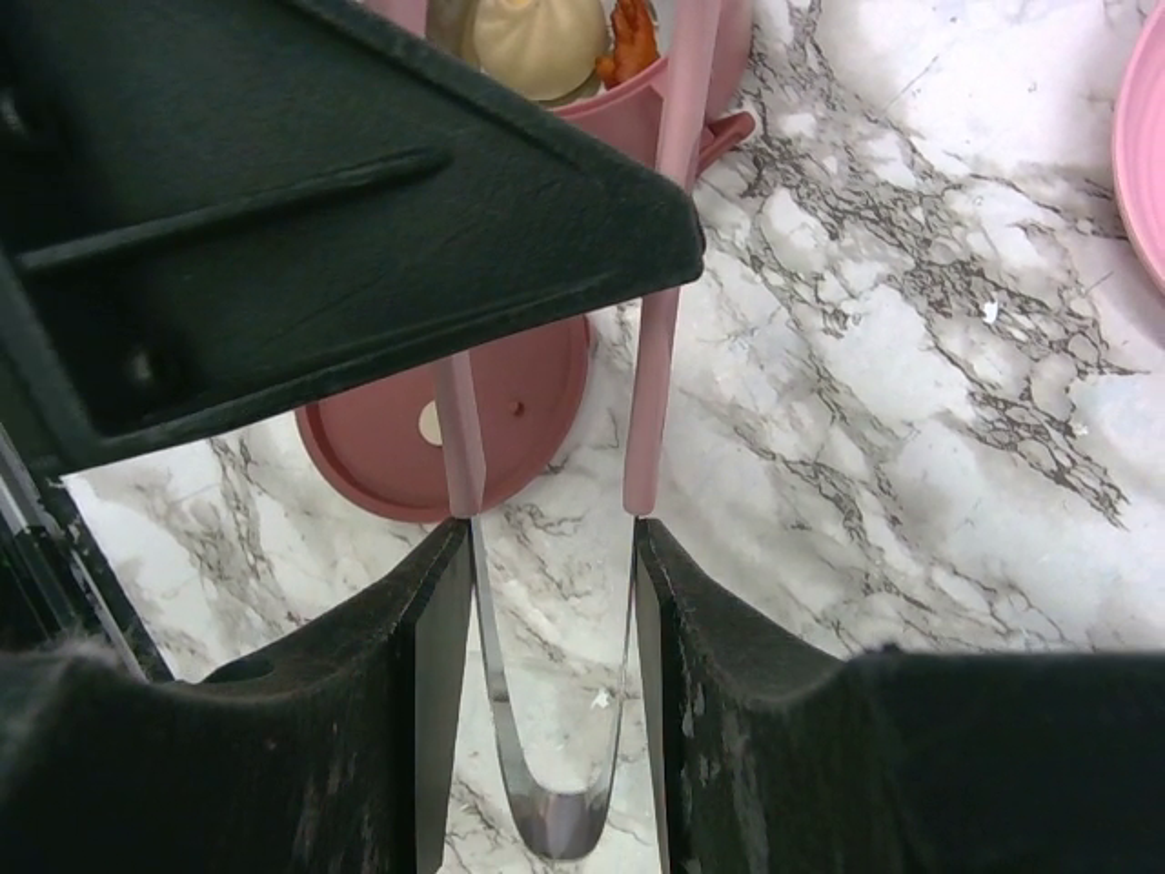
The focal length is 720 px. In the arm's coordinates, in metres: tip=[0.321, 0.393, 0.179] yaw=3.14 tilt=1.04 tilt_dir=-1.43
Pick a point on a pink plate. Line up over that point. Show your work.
Pink plate: at (1138, 128)
Spot straight below the gripper: (668, 542)
Gap right in the picture ≈ 0.185 m
Gap up in the picture ≈ 0.150 m
Picture right, in the arm's axes = (cos(yaw), sin(yaw)) = (cos(3.14), sin(3.14)) = (-1.000, 0.002)
Picture up, in the arm's axes = (-sin(yaw), cos(yaw)) = (-0.002, -1.000)
Move = gap right × picture right + gap up × picture up = 0.185 × (-1.000, 0.002) + 0.150 × (-0.002, -1.000) = (-0.185, -0.150) m
Goal = tip + move = (0.321, 0.393) + (-0.185, -0.150) = (0.136, 0.243) m
Length of the move = √((-0.185)² + (-0.150)²) = 0.238 m
Already lined up (within 0.02 m)? 0.238 ≥ 0.02, so no
